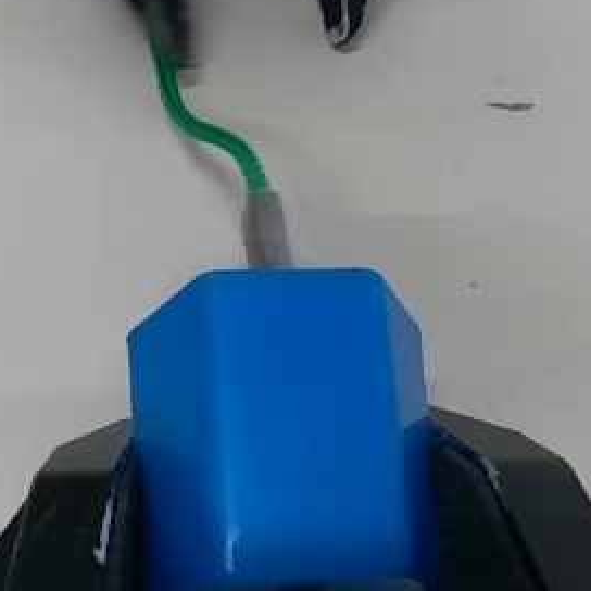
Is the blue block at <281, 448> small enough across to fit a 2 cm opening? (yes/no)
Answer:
no
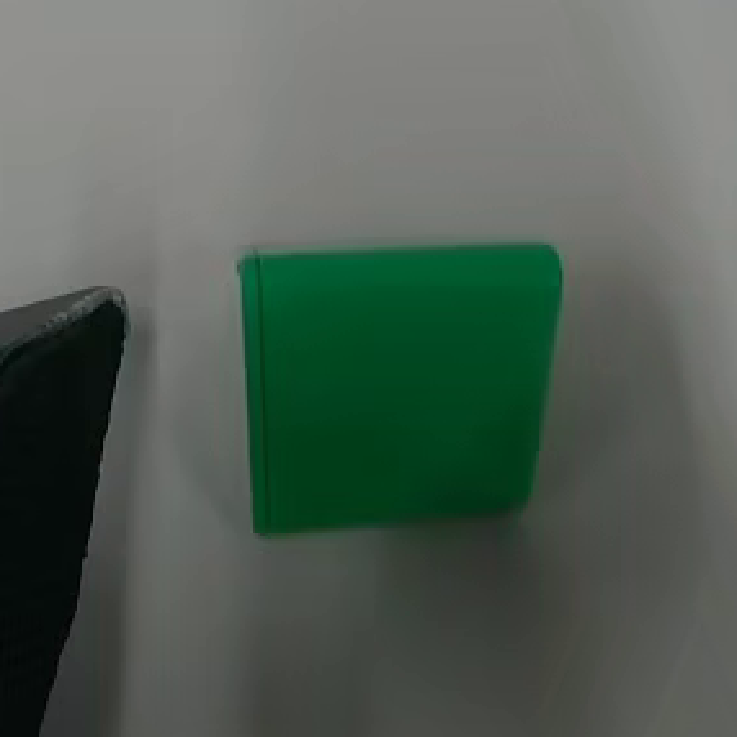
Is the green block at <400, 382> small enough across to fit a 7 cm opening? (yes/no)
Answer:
yes
